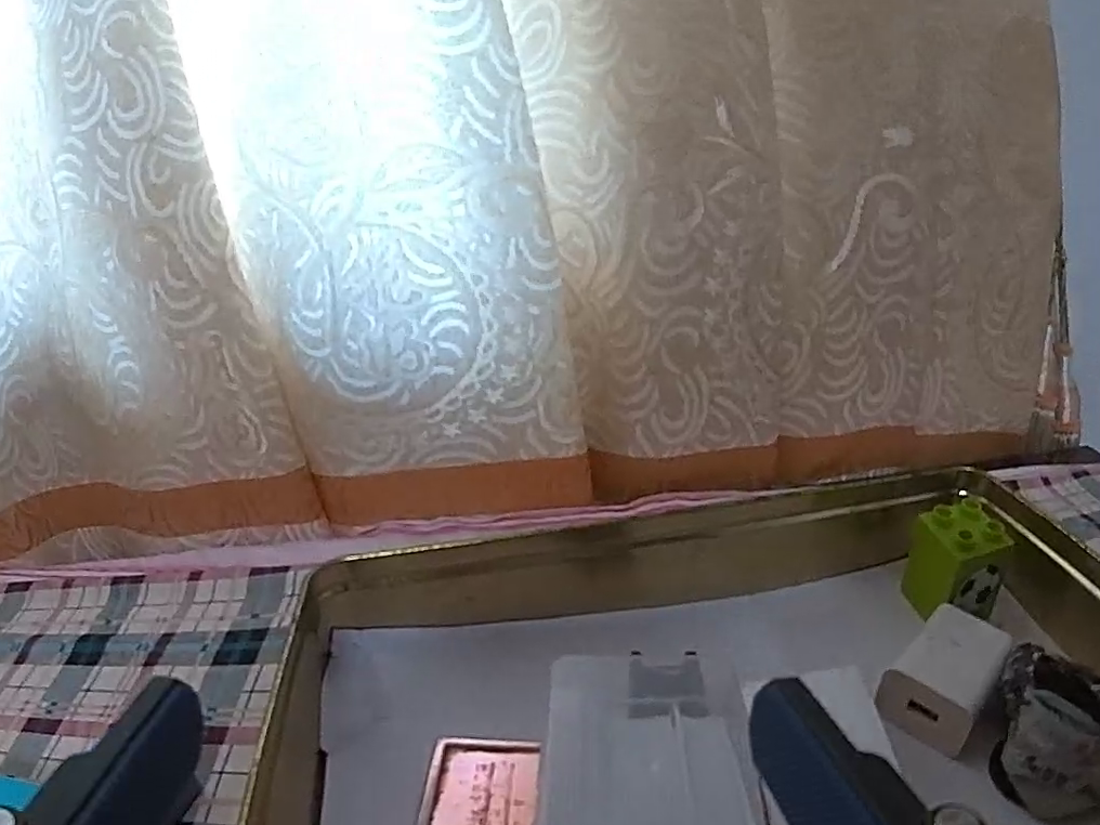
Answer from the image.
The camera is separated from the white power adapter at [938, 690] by 6 inches.
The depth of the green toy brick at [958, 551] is 8 inches.
